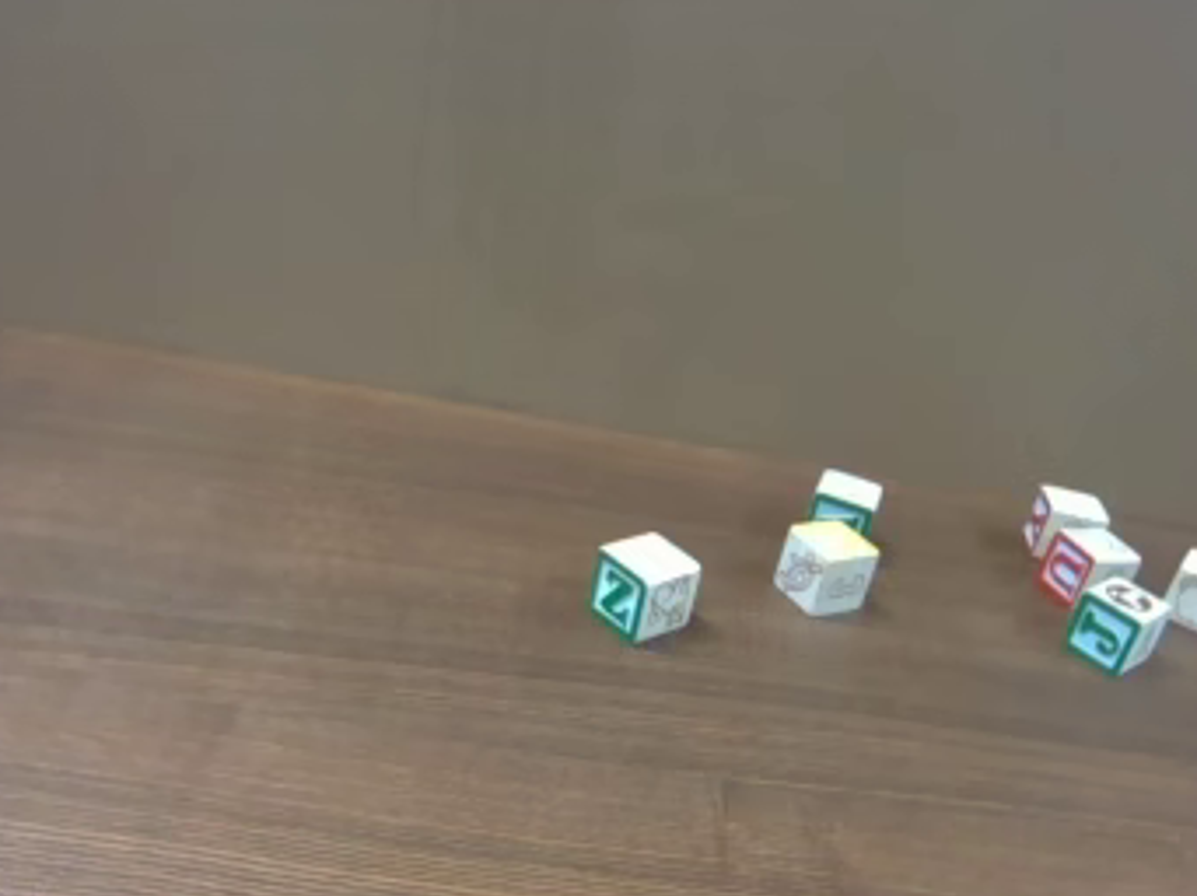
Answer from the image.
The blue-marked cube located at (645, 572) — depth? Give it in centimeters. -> 44.5 cm
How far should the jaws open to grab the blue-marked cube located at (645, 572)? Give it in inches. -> 1.7 in
